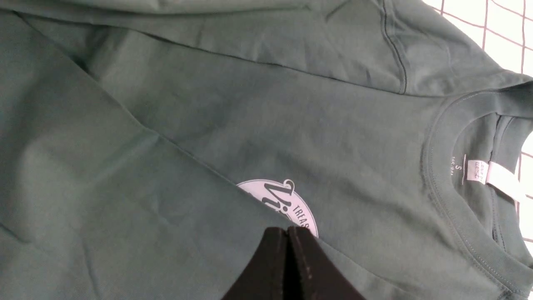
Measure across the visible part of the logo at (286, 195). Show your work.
Physical span ≈ 2.4 cm
Endpoints: (277, 211), (294, 184)
Span in the image = √((294 − 277)² + (211 − 184)²) = 32 px
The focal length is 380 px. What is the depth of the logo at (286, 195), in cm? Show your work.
Distance = focal length × physical span ÷ span in the image = 380 × 2.4 ÷ 32 = 28.5 cm
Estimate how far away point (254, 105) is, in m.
0.30
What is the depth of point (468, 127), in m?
0.34
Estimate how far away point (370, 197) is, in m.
0.29
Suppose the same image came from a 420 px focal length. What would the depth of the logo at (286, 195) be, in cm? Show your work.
Distance = focal length × physical span ÷ span in the image = 420 × 2.4 ÷ 32 = 31.5 cm
